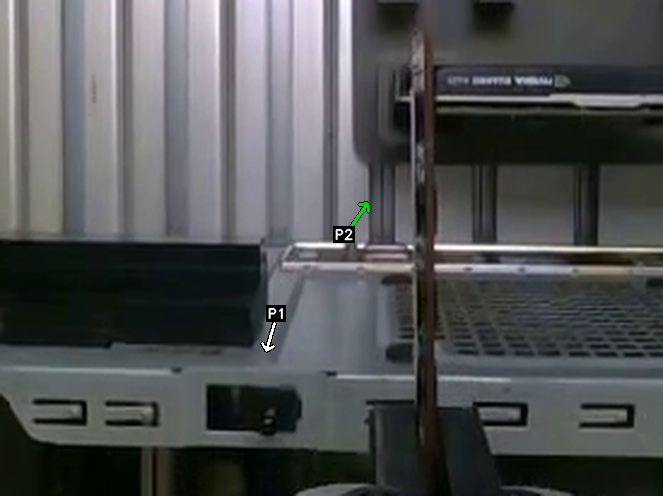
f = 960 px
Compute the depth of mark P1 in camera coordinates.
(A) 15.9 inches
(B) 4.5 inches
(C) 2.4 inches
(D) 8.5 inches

(D) 8.5 inches

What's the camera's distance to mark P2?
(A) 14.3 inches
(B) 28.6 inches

(A) 14.3 inches

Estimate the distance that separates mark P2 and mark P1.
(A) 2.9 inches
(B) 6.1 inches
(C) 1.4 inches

(B) 6.1 inches

